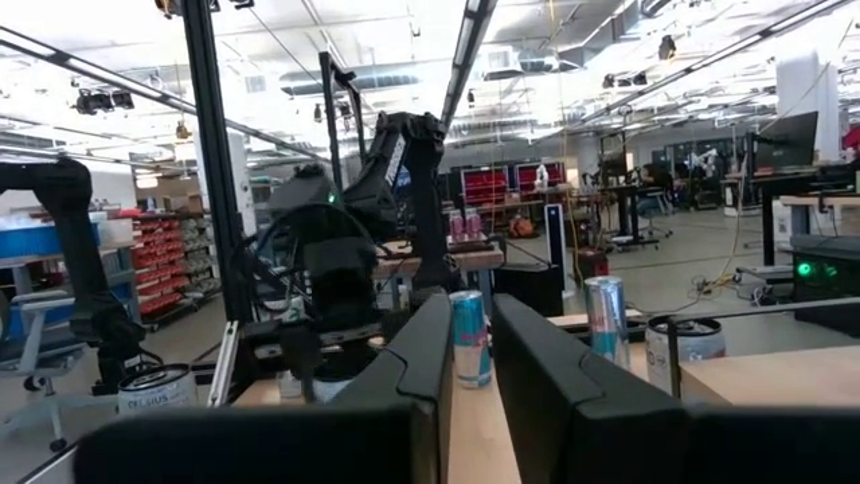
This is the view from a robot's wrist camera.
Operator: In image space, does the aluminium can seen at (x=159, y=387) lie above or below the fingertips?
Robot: In the camera image, the aluminium can seen at (x=159, y=387) is below the fingertips.
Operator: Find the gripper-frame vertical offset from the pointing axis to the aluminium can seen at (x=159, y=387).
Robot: Offset is 17.8 centimeters down.
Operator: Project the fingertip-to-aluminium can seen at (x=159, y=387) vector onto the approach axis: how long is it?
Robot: I'd say 18.9 centimeters.
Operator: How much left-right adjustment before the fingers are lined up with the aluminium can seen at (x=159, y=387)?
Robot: From here, 22.7 centimeters left.
